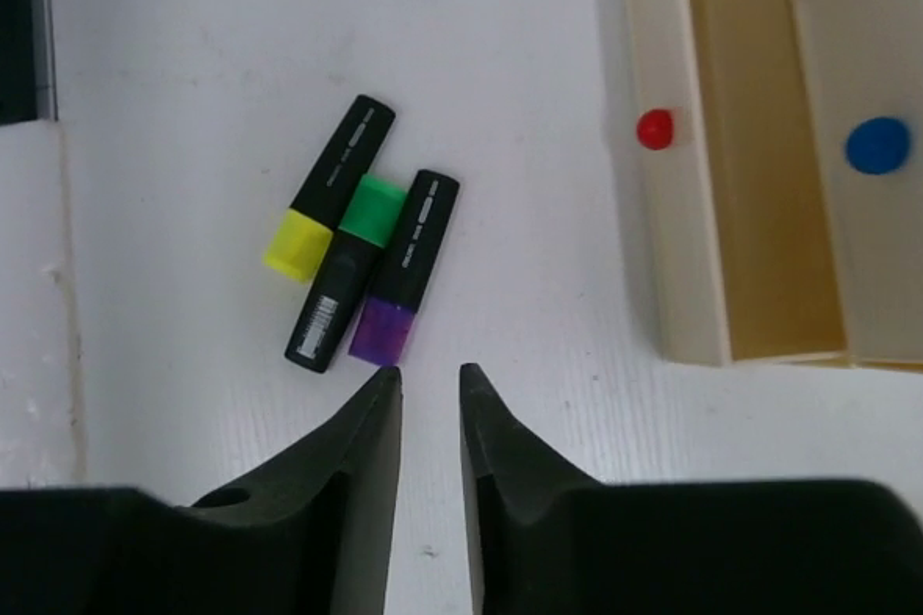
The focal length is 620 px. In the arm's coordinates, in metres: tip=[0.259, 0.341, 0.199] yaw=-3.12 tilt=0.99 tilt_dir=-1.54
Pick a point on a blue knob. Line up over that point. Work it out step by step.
Blue knob: at (878, 149)
Going straight down, the gripper lands at: (448, 373)
Offset right in the image ≈ 0.145 m
Offset up in the image ≈ 0.072 m
Image right, in the arm's axes = (cos(yaw), sin(yaw)) = (cos(-3.12), sin(-3.12)) = (-1.000, -0.022)
Image up, in the arm's axes = (-sin(yaw), cos(yaw)) = (0.022, -1.000)
Move = offset right × image right + offset up × image up = 0.145 × (-1.000, -0.022) + 0.072 × (0.022, -1.000) = (-0.143, -0.075) m
New position = tip + move = (0.259, 0.341) + (-0.143, -0.075) = (0.116, 0.266) m
Distance to move = √((-0.143)² + (-0.075)²) = 0.161 m
Lined up already (within 0.02 m)? 0.161 ≥ 0.02, so no
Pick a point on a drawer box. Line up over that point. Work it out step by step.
Drawer box: at (812, 266)
Going straight down, the gripper lands at: (448, 373)
Offset right in the image ≈ 0.186 m
Offset up in the image ≈ 0.052 m
Image right, in the arm's axes = (cos(yaw), sin(yaw)) = (cos(-3.12), sin(-3.12)) = (-1.000, -0.022)
Image up, in the arm's axes = (-sin(yaw), cos(yaw)) = (0.022, -1.000)
Move = offset right × image right + offset up × image up = 0.186 × (-1.000, -0.022) + 0.052 × (0.022, -1.000) = (-0.185, -0.056) m
New position = tip + move = (0.259, 0.341) + (-0.185, -0.056) = (0.074, 0.285) m
Distance to move = √((-0.185)² + (-0.056)²) = 0.193 m
Lined up already (within 0.02 m)? 0.193 ≥ 0.02, so no
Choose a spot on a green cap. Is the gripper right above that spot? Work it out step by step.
Green cap: at (371, 216)
Going straight down, the gripper lands at: (448, 373)
Offset right in the image ≈ -0.037 m
Offset up in the image ≈ 0.080 m
Image right, in the arm's axes = (cos(yaw), sin(yaw)) = (cos(-3.12), sin(-3.12)) = (-1.000, -0.022)
Image up, in the arm's axes = (-sin(yaw), cos(yaw)) = (0.022, -1.000)
Move = offset right × image right + offset up × image up = -0.037 × (-1.000, -0.022) + 0.080 × (0.022, -1.000) = (0.039, -0.079) m
New position = tip + move = (0.259, 0.341) + (0.039, -0.079) = (0.298, 0.262) m
Distance to move = √(0.039² + (-0.079)²) = 0.088 m
Lined up (within 0.02 m)? 0.088 ≥ 0.02, so no
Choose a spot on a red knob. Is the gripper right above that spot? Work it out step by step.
Red knob: at (656, 129)
Going straight down, the gripper lands at: (448, 373)
Offset right in the image ≈ 0.097 m
Offset up in the image ≈ 0.111 m
Image right, in the arm's axes = (cos(yaw), sin(yaw)) = (cos(-3.12), sin(-3.12)) = (-1.000, -0.022)
Image up, in the arm's axes = (-sin(yaw), cos(yaw)) = (0.022, -1.000)
Move = offset right × image right + offset up × image up = 0.097 × (-1.000, -0.022) + 0.111 × (0.022, -1.000) = (-0.095, -0.113) m
New position = tip + move = (0.259, 0.341) + (-0.095, -0.113) = (0.164, 0.228) m
Distance to move = √((-0.095)² + (-0.113)²) = 0.148 m
Lined up (within 0.02 m)? 0.148 ≥ 0.02, so no
